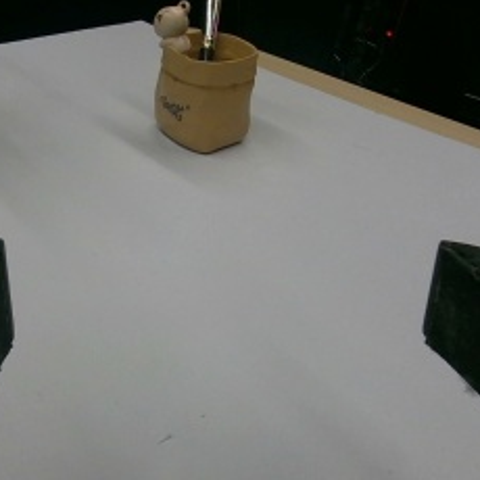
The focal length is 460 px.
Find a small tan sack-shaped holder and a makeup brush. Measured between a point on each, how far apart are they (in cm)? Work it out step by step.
Small tan sack-shaped holder: pixel (205, 88), depth ≈ 33.9 cm
Makeup brush: pixel (213, 1), depth ≈ 34.8 cm
Offset across the image ≈ 7.1 cm
Depth offset = 34.8 − 33.9 = 0.9 cm
Total distance = √(offset across the image² + depth offset²) = √(7.1² + 0.9²) = 7.2 cm
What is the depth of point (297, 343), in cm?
22.6
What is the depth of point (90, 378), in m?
0.207
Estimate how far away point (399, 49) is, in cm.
183.5
